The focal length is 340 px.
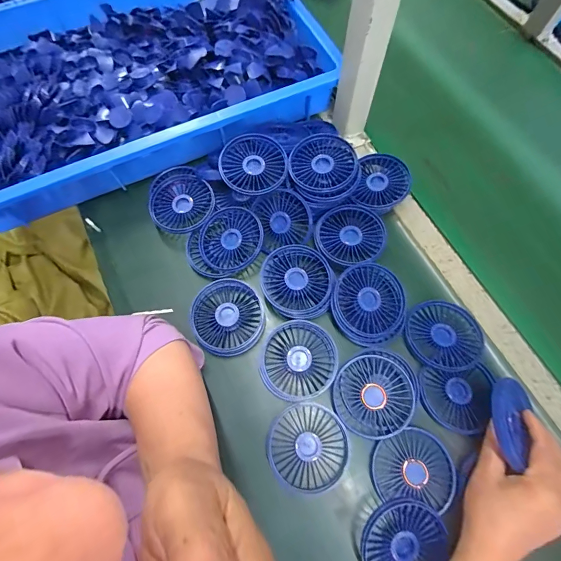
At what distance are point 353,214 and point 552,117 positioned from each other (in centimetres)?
42.9

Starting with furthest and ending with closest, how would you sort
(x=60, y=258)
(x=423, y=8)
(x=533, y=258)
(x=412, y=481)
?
(x=60, y=258), (x=423, y=8), (x=533, y=258), (x=412, y=481)

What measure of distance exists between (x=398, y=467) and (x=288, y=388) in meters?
0.141

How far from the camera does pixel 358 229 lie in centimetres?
44.5

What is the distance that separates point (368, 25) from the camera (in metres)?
0.364

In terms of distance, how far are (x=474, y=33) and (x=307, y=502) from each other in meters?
0.806

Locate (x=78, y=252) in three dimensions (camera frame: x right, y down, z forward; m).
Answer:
(-0.640, -0.092, 1.090)

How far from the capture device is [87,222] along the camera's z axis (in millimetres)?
489

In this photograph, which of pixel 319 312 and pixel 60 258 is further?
pixel 60 258

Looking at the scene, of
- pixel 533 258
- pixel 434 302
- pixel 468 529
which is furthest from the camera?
pixel 533 258

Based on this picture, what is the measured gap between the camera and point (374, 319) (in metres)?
0.410

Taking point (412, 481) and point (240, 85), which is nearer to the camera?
point (412, 481)

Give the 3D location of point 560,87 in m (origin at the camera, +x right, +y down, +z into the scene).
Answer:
(0.469, -0.325, 0.557)

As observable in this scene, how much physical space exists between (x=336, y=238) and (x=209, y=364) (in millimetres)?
227

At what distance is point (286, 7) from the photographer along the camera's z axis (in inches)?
19.77

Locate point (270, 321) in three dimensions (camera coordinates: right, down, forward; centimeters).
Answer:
(-1.3, 5.1, 44.2)

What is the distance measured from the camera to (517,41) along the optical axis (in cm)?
59.4

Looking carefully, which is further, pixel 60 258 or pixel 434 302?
pixel 60 258

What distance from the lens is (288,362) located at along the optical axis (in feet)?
1.343

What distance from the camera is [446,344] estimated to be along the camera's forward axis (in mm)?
405

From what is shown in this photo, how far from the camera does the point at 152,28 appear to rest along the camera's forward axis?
1.830ft

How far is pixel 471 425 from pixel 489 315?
0.137 metres

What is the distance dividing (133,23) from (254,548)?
2.334 ft
